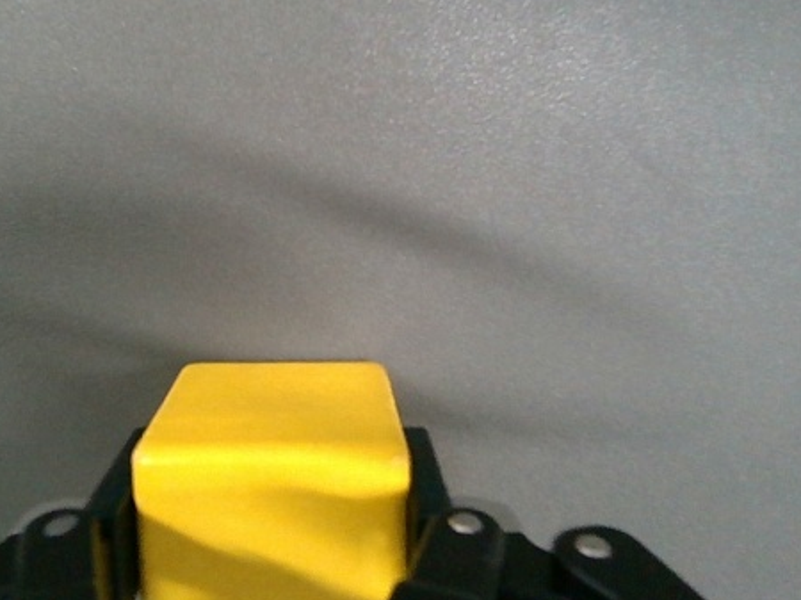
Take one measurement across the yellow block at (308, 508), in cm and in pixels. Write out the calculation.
Actual size ≈ 4.8 cm
Endpoints: (137, 508), (404, 508)
Apparent size = 404 − 137 = 267 px
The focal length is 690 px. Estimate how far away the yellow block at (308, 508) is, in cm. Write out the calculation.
Distance = focal length × actual size / apparent size = 690 × 4.8 / 267 = 12.4 cm
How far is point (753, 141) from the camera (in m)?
0.170
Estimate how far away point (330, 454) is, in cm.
12.4
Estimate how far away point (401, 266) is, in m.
0.170
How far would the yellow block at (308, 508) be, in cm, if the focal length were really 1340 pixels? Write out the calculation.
Distance = focal length × actual size / apparent size = 1340 × 4.8 / 267 = 24.1 cm
